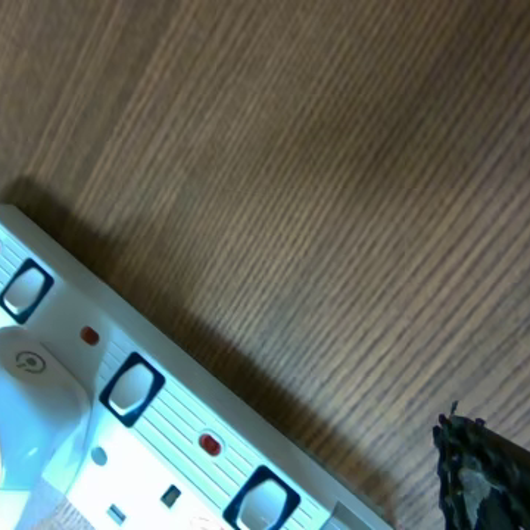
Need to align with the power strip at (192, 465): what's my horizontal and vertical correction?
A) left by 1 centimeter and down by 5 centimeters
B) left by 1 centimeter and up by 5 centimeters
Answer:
A
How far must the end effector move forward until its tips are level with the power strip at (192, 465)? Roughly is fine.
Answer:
4 centimeters
